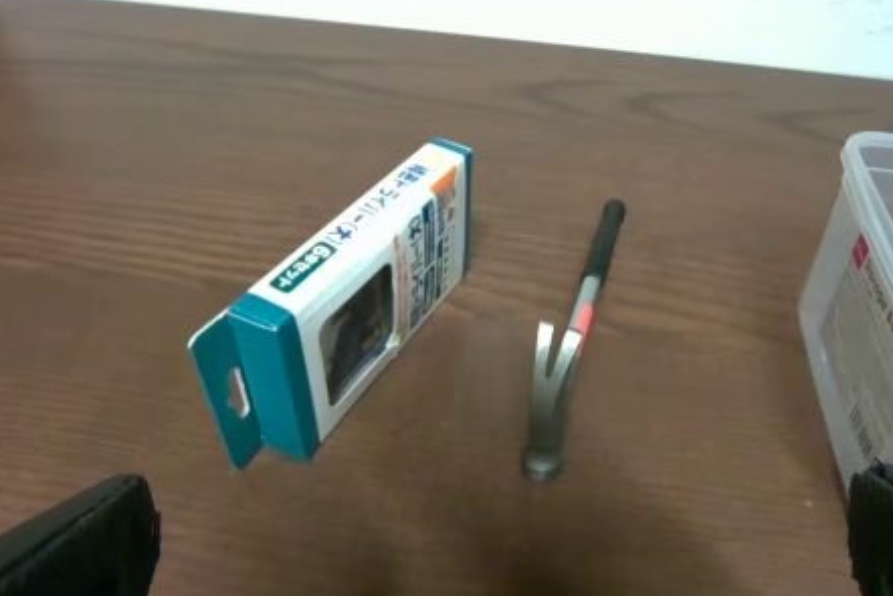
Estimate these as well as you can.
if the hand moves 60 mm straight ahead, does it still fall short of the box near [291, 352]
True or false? True.
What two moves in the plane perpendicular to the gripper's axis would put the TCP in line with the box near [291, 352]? Left 79 mm; down 51 mm.
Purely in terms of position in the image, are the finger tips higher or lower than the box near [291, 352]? Lower.
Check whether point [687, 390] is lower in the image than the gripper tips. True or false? False.
